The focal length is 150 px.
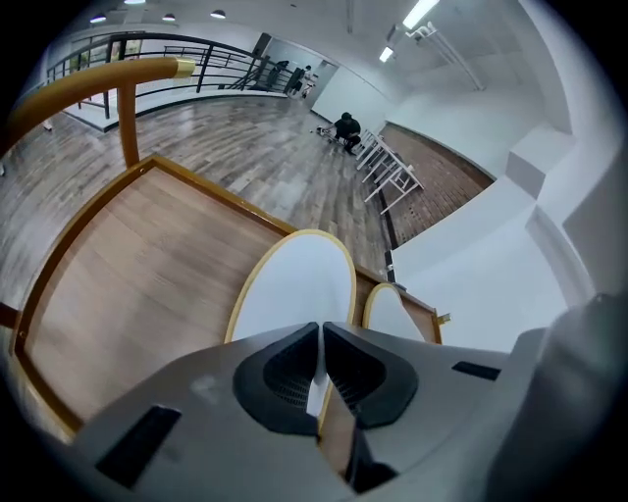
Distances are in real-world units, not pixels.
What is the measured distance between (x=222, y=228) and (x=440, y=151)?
287.6 cm

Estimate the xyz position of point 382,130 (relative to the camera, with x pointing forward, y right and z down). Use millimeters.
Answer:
(4053, 2226, -4124)

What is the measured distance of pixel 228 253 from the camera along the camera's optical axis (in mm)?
140

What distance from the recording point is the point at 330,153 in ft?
8.207

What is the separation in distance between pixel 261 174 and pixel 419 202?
1.954 metres

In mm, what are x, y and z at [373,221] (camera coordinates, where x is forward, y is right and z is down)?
(1936, 763, -402)

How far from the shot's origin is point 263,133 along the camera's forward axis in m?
1.648

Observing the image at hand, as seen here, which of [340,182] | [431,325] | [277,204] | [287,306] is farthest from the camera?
[340,182]

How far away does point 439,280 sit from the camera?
1125 mm

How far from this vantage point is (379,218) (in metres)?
2.116

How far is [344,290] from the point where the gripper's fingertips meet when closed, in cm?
3.7

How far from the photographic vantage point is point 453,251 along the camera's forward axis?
0.951 m

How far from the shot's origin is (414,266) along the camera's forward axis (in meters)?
1.250

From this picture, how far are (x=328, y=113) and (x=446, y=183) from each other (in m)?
4.726

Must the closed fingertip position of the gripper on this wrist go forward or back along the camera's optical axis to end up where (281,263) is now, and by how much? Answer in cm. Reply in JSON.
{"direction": "forward", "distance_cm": 3.1}

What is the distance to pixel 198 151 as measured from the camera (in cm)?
95.8

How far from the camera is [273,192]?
1.189 metres

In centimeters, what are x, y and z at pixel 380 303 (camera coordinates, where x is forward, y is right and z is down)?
(20.2, 9.2, 7.8)

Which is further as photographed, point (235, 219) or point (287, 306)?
point (235, 219)

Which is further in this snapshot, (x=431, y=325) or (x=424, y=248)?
(x=424, y=248)

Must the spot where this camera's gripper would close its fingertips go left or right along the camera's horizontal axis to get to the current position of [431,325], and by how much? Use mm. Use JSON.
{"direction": "right", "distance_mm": 276}

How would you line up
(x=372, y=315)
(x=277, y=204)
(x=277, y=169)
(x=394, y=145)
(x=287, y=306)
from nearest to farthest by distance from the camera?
(x=287, y=306)
(x=372, y=315)
(x=277, y=204)
(x=277, y=169)
(x=394, y=145)

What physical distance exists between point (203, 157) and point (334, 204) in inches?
53.20

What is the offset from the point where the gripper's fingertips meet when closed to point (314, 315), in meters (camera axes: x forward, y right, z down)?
(0.016, -0.010, 0.004)

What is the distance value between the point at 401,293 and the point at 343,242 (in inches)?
43.55

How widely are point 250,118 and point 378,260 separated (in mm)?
2761

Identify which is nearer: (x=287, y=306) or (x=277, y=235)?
(x=287, y=306)
